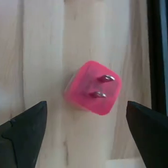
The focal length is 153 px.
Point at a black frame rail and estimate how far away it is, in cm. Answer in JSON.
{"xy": [158, 55], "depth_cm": 15.7}
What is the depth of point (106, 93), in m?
0.11
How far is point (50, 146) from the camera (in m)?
0.14
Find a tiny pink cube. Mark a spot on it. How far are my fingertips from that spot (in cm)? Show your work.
Where the fingertips would meet: at (90, 108), depth ≈ 10.9 cm
Tiny pink cube: at (91, 88), depth ≈ 10.9 cm
Ahead = object depth − fingertip depth = 10.9 − 10.9 = 0.0 cm
Right of the fingertips ≈ 0.1 cm
Down from the fingertips ≈ -1.4 cm
Distance = √(ahead² + right² + down²) = √(0.0² + 0.1² + (-1.4)²) = 1.4 cm
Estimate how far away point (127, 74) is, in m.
0.16
